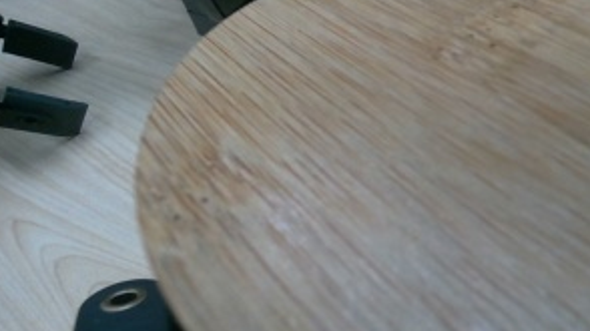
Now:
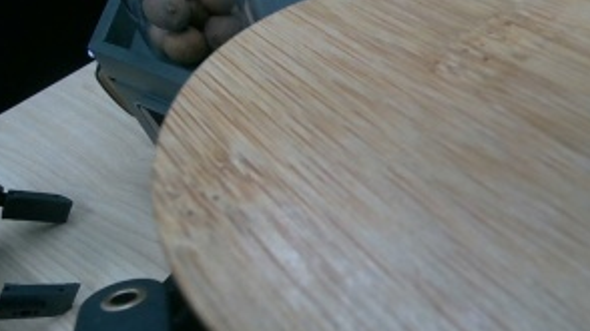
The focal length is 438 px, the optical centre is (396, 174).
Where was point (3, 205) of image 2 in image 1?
[3, 37]
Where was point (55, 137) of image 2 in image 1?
[57, 4]
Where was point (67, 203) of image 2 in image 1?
[71, 44]
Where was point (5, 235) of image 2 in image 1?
[7, 80]
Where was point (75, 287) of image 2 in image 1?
[82, 107]
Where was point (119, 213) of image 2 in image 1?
[127, 59]
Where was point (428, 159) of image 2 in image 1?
moved
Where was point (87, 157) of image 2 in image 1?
[92, 18]
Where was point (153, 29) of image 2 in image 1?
out of view
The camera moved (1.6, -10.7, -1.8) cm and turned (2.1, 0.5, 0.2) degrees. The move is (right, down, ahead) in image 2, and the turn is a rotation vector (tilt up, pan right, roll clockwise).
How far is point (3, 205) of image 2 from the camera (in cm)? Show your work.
Same point in image 1: (3, 37)
Lens distortion: small
Corrected for the turn = (3, 37) rotated by (-2.1, -0.5, -0.2) degrees = (0, 55)
Parallax in y = 55 - 205 = -150 px
Pixels from centre = 55 - 174 = -119 px
Depth = (focal length * move down - pixels from centre * move ahead) / parallax = (438 * (-10.7) - (-119) * (-1.8)) / (-150) = (-4686.6 - 214.2) / (-150) = -4900.8 / (-150) = 32.7 cm
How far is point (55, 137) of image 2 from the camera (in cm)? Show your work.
Same point in image 1: (57, 4)
Lens distortion: small
Corrected for the turn = (57, 4) rotated by (-2.1, -0.5, -0.2) degrees = (55, 22)
Parallax in y = 22 - 137 = -115 px
Pixels from centre = 22 - 174 = -152 px
Depth = (focal length * move down - pixels from centre * move ahead) / parallax = (438 * (-10.7) - (-152) * (-1.8)) / (-115) = (-4686.6 - 273.6) / (-115) = -4960.2 / (-115) = 43.1 cm
